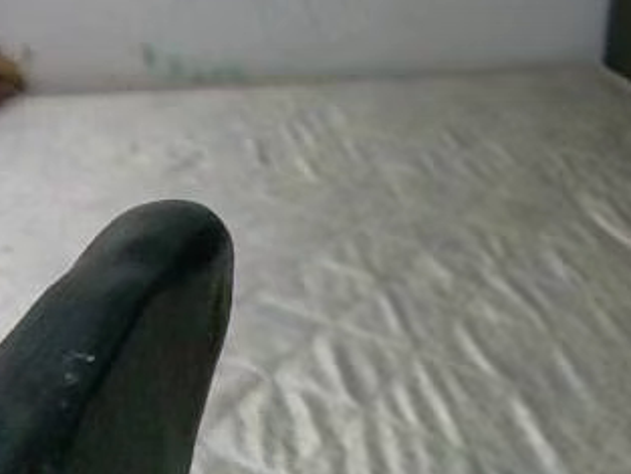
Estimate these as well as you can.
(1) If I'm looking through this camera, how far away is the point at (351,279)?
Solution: Around 33.7 inches.
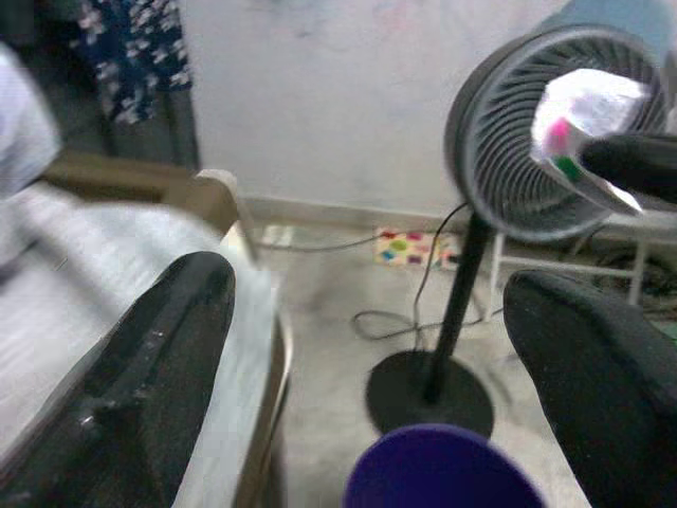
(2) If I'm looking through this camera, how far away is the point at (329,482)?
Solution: Around 32.4 inches.
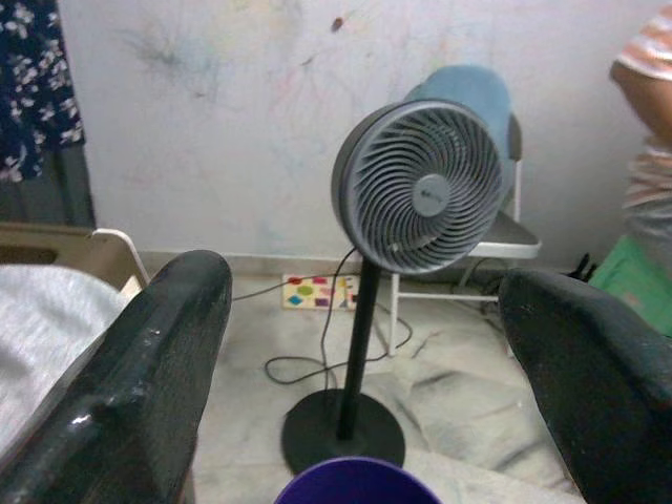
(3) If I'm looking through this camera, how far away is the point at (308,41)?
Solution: Around 46.9 inches.
